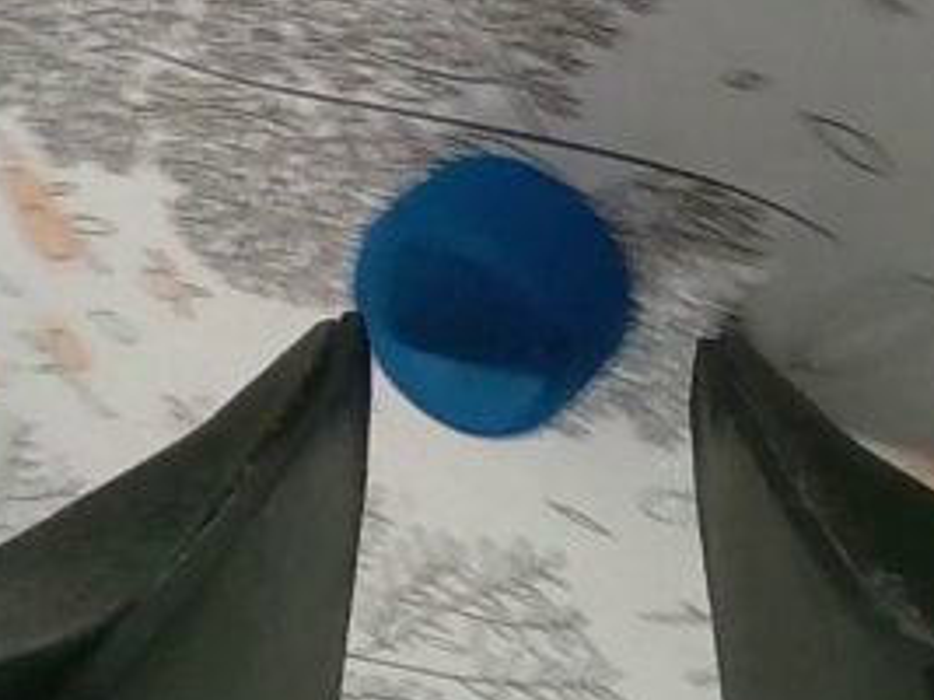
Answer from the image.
(1) Distance of the small round blue plastic cap from the lens?
Solution: From the lens, the small round blue plastic cap is about 0.142 meters away.
(2) check: width of the small round blue plastic cap < 0.01 meters? (yes/no)
Solution: no
